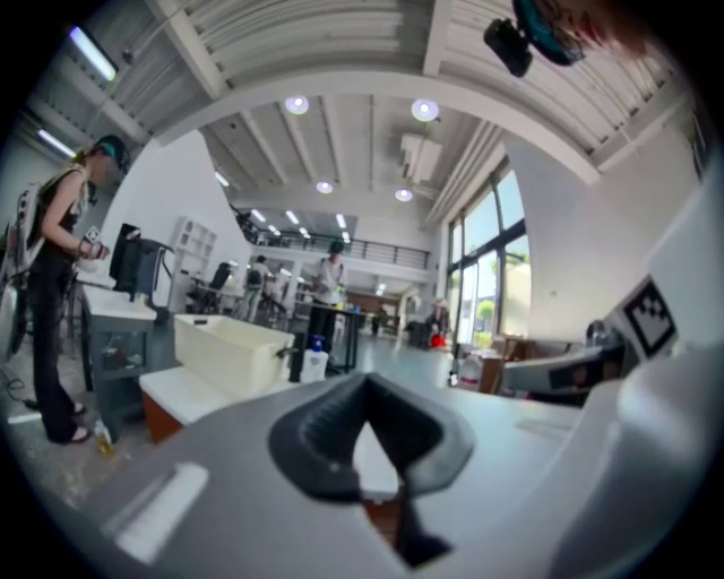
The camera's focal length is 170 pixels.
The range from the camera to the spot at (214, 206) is 291 cm.
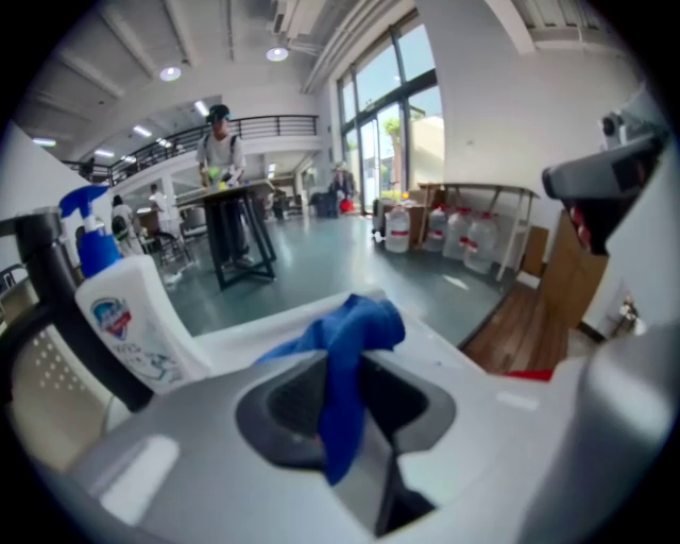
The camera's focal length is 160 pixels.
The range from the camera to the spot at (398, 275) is 121 cm.
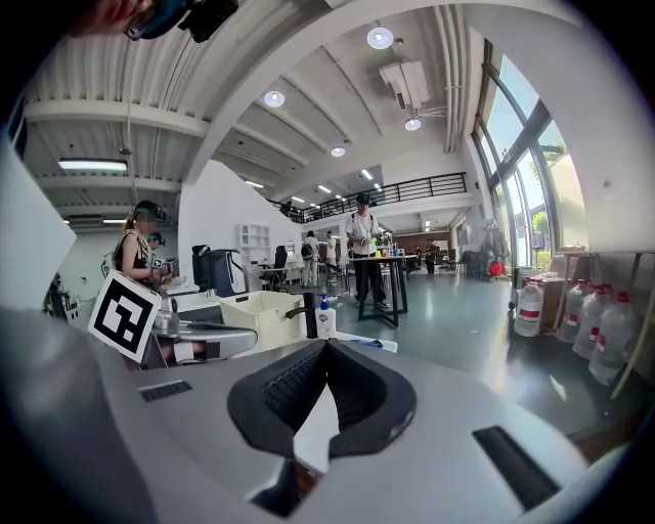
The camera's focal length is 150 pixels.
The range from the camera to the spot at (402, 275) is 173 cm.
